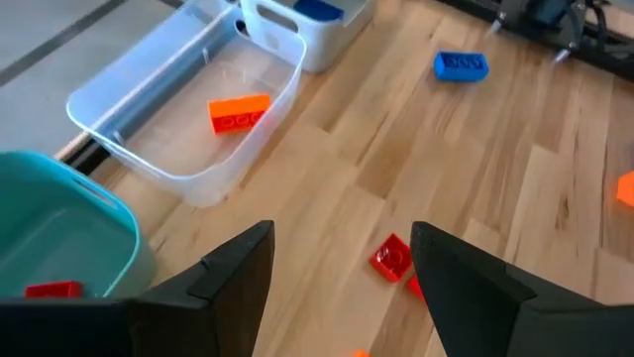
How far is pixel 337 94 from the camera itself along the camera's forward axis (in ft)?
1.321

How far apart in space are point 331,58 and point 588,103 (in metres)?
0.367

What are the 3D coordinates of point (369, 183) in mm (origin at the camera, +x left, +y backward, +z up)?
(-55, -349, -2)

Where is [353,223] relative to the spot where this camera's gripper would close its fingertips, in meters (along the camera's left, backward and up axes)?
(-0.024, -0.216, -0.023)

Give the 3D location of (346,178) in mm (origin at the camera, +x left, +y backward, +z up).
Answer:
(-29, -348, 3)

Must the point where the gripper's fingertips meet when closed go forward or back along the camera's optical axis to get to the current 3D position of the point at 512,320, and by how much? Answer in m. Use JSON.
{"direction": "back", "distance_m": 0.049}

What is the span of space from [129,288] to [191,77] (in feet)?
0.831

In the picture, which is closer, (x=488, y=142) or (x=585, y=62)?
(x=488, y=142)

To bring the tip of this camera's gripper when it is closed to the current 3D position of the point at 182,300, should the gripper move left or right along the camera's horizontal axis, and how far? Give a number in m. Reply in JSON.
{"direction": "left", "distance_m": 0.034}

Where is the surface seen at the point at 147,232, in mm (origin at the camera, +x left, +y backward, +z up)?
(162, -300, -48)

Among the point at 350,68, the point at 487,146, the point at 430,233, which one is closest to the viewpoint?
the point at 430,233

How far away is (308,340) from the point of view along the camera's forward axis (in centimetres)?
27.2

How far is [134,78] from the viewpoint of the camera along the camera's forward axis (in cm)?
31.2

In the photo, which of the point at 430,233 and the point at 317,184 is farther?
the point at 317,184

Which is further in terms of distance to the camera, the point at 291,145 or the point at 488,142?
the point at 488,142

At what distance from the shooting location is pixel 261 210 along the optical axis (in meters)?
0.322

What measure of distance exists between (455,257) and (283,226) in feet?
0.815

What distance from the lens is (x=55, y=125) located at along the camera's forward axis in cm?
130.3

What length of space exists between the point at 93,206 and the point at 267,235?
27.3cm

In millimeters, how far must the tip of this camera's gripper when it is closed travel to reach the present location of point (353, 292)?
204

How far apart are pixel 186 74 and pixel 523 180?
41.5cm

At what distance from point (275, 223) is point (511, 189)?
0.883 ft

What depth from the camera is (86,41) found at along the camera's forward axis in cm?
153.2

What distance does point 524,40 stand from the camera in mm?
495

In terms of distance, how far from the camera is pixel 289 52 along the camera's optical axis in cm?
40.0

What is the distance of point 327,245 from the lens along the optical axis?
31.2cm

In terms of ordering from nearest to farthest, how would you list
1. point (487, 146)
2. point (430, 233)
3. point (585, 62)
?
1. point (430, 233)
2. point (487, 146)
3. point (585, 62)
